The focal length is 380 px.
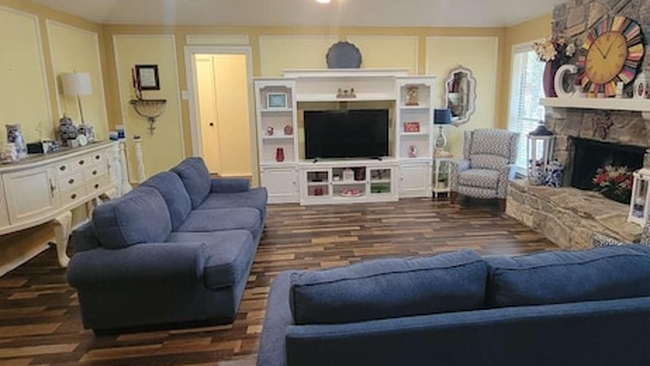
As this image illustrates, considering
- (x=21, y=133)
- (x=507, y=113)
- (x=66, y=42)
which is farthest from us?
(x=507, y=113)

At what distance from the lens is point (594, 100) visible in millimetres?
3437

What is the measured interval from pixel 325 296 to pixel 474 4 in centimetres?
480

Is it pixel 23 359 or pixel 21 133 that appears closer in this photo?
pixel 23 359

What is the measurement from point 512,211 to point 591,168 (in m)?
1.00

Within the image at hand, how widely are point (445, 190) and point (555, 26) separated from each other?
8.49ft

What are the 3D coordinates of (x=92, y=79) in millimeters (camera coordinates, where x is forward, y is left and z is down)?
(5228, 3069, -1395)

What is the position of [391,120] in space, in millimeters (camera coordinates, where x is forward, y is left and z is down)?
(5562, -1026, -950)

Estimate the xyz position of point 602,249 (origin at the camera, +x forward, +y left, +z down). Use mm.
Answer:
(1590, -1228, 293)

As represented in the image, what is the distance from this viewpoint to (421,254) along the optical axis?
3715 mm

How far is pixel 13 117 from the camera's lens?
12.6 ft

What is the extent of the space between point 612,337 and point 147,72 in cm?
592

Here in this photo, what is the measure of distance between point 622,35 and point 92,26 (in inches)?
245

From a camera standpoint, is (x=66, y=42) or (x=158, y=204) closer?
(x=158, y=204)

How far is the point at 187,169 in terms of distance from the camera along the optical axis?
395cm

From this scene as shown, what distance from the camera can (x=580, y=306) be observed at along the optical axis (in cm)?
142

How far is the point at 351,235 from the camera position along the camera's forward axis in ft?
13.9

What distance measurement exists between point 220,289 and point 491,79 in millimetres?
5042

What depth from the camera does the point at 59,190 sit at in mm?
3741

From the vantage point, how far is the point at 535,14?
470 centimetres

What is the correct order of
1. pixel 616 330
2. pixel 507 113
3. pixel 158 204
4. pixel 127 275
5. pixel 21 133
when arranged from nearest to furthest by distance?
1. pixel 616 330
2. pixel 127 275
3. pixel 158 204
4. pixel 21 133
5. pixel 507 113

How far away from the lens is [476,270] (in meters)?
1.50

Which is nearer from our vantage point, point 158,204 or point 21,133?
point 158,204
